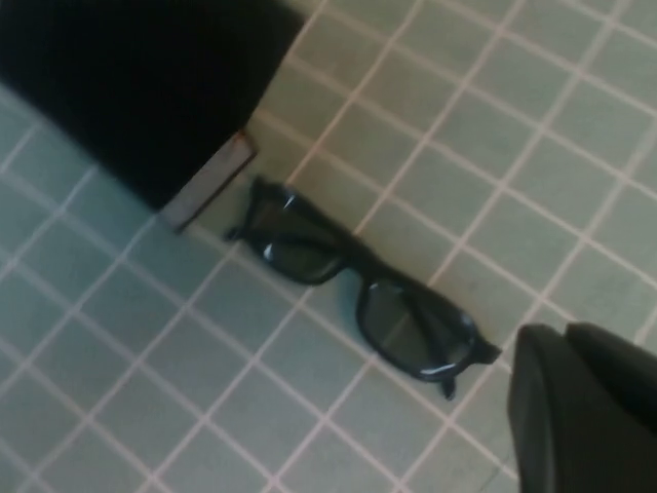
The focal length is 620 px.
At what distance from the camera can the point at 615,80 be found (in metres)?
0.369

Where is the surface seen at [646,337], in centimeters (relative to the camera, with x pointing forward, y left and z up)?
(32.0, -16.3, -3.9)

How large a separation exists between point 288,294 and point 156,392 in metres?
0.091

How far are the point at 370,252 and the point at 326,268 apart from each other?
0.026 m

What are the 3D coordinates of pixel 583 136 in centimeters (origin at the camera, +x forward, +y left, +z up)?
(36.1, -14.8, 7.1)

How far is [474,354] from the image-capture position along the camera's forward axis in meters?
0.328

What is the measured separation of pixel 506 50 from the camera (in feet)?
1.242

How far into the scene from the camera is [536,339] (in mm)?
109

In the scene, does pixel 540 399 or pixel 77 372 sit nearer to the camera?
pixel 540 399

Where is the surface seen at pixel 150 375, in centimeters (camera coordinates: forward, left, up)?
(35.4, 10.0, -6.5)

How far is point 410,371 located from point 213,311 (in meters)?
0.116

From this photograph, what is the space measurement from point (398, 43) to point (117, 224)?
206mm

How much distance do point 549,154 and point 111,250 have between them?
263 millimetres

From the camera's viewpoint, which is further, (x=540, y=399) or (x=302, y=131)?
(x=302, y=131)

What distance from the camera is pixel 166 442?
339 millimetres

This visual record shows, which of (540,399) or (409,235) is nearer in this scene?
(540,399)

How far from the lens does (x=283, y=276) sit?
13.92 inches

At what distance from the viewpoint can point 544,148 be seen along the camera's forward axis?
0.362 m

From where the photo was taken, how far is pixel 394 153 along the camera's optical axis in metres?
0.368

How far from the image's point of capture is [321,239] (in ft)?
1.152

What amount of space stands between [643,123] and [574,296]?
11.3 cm
